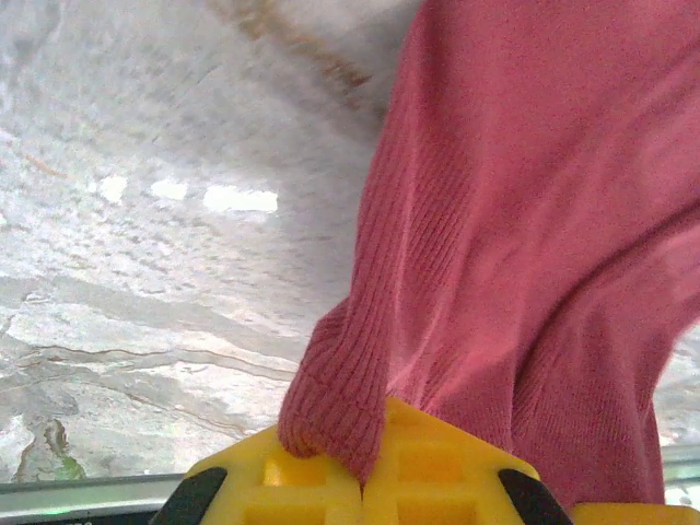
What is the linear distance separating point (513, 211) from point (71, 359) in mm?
163

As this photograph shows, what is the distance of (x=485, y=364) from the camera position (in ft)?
0.58

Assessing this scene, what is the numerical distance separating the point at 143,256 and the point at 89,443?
0.331ft

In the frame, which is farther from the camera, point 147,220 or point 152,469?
point 152,469

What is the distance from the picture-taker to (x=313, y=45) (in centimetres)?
10.8

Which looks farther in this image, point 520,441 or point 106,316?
point 520,441

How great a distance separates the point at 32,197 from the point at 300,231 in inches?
2.93

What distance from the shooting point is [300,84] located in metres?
0.11

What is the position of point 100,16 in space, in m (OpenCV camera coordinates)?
(-0.058, -0.056, 0.096)

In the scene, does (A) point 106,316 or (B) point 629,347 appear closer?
(A) point 106,316

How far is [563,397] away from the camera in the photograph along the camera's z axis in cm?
19.1

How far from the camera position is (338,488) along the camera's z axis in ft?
0.19

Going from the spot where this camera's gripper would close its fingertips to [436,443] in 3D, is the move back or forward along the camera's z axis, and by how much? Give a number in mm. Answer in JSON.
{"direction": "back", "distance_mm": 23}

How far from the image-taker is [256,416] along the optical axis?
7.46 inches

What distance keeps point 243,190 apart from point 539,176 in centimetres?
9.7

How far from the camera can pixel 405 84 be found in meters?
0.11

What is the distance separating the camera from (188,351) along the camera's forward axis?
0.16 metres

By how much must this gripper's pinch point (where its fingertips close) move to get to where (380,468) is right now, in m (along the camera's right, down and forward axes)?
(0.002, -0.005, -0.030)

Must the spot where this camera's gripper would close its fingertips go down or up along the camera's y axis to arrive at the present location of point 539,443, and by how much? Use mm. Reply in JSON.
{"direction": "down", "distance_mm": 45}

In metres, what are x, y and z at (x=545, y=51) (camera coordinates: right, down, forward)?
(0.054, -0.060, 0.121)

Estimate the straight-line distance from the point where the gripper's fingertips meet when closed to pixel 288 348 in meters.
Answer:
0.08

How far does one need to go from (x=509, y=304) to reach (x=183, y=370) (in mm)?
129

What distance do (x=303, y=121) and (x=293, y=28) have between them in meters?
0.02

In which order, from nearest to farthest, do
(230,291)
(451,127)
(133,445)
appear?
(451,127)
(230,291)
(133,445)

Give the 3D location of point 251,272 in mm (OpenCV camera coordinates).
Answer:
(-35, 3, 145)

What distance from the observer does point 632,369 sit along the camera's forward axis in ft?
0.68

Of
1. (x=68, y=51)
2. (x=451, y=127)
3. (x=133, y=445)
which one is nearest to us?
(x=68, y=51)
